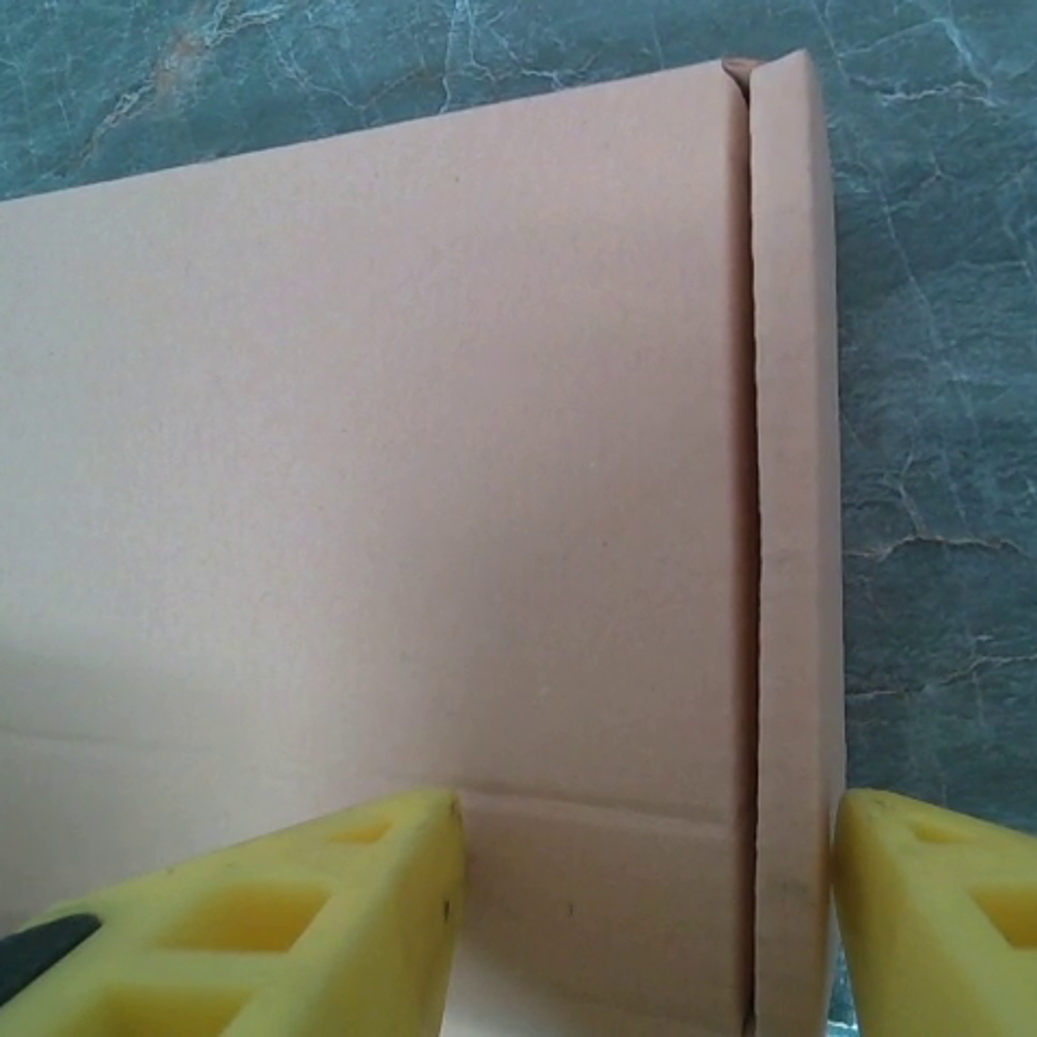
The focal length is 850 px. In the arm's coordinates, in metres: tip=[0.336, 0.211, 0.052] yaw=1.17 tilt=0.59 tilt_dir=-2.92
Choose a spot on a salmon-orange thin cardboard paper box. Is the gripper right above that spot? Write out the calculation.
Salmon-orange thin cardboard paper box: pixel (389, 459)
Where the gripper would land: (649, 829)
Gap right in the picture ≈ -0.031 m
Gap up in the picture ≈ 0.041 m
Picture right, in the arm's axes = (cos(yaw), sin(yaw)) = (cos(1.17), sin(1.17)) = (0.390, 0.921)
Picture up, in the arm's axes = (-sin(yaw), cos(yaw)) = (-0.921, 0.390)
Move = gap right × picture right + gap up × picture up = -0.031 × (0.390, 0.921) + 0.041 × (-0.921, 0.390) = (-0.050, -0.013) m
Target = tip + move = (0.336, 0.211) + (-0.050, -0.013) = (0.286, 0.198) m
Distance to move = √((-0.050)² + (-0.013)²) = 0.052 m
Lined up (within 0.02 m)? 0.052 ≥ 0.02, so no
